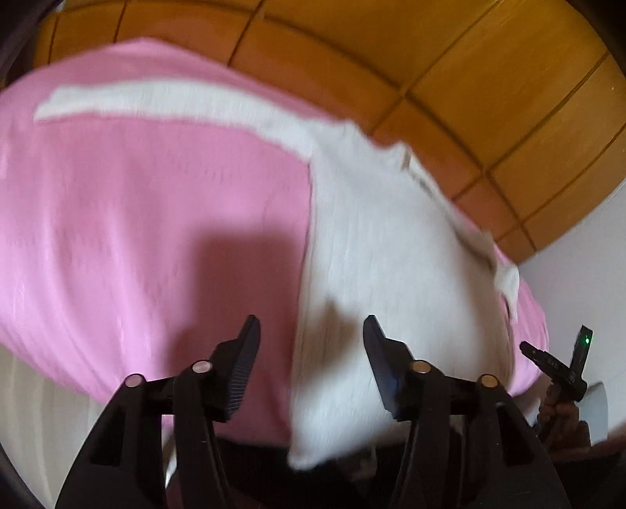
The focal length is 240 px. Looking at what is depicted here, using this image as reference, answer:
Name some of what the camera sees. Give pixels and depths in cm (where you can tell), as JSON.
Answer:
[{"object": "small white knitted sweater", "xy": [384, 250], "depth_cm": 25.5}, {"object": "pink bed cover", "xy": [137, 219], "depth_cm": 14.0}, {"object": "orange wooden panelled wall", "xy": [469, 78]}, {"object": "white wall", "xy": [587, 266]}]

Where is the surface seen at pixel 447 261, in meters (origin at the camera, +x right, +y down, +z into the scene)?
(0.203, 0.000, 0.324)

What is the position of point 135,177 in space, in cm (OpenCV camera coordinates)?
(-14.7, -7.0, 15.2)

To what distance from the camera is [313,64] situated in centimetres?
42.2

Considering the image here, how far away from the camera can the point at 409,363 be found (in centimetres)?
8.0

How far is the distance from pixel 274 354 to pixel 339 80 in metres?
0.585

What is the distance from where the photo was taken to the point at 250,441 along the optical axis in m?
0.111

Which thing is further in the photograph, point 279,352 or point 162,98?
point 162,98

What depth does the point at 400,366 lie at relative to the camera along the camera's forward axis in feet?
0.263

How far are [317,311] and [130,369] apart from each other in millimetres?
136

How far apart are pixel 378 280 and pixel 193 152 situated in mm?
220

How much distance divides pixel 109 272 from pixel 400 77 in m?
0.647

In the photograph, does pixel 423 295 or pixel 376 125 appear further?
pixel 376 125

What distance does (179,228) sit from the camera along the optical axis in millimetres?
157

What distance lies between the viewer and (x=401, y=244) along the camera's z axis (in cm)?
27.8

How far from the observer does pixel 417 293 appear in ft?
0.814

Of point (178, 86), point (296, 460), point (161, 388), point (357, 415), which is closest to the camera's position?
point (161, 388)

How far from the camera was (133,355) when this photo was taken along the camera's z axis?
0.333 feet
